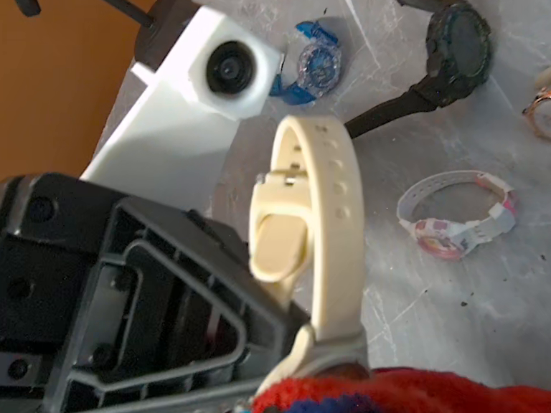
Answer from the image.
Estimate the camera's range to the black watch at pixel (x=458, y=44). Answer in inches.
The depth is 10.8 inches.
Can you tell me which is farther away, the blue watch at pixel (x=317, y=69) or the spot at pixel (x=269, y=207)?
the blue watch at pixel (x=317, y=69)
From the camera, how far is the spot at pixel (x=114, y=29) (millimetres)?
I'd say 763 millimetres.
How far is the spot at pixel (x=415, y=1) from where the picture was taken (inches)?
12.9 inches from the camera.
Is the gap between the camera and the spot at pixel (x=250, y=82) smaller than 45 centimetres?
Yes
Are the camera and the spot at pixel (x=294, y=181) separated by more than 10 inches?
No
